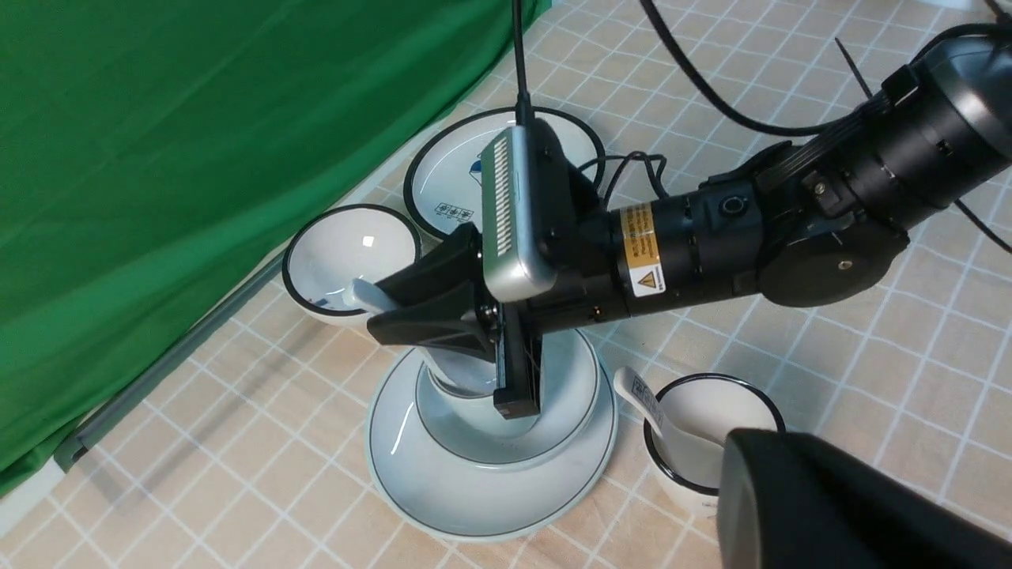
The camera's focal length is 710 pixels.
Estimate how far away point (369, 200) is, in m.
0.703
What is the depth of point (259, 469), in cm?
52.8
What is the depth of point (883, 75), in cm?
69.0
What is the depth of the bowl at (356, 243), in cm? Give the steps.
Physical span: about 11.2 cm
Edge pixels: (304, 310), (389, 209)
Span in pixels = sqrt((389 - 304)^2 + (310 - 209)^2) = 132 px
Distance from the camera = focal length * physical span / span in pixels = 710 * 11.2 / 132 = 60.2 cm
